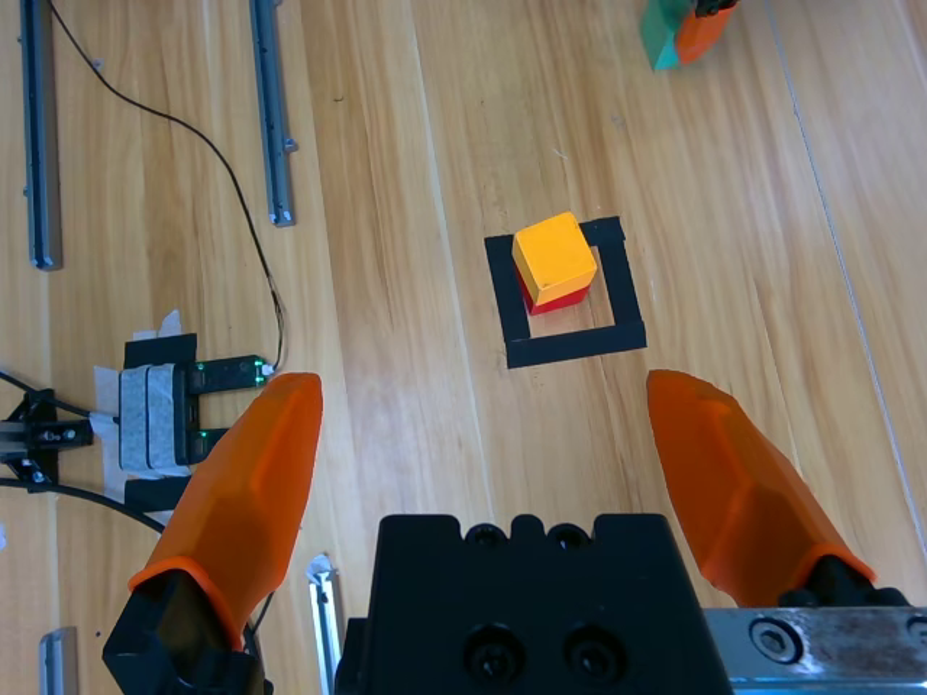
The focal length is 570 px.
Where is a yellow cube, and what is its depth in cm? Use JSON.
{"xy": [555, 259], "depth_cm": 34.3}
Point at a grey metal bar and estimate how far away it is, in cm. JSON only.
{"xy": [39, 188], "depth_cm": 43.9}
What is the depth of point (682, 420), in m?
0.13
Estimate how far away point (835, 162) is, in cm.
42.8
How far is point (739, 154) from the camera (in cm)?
43.3
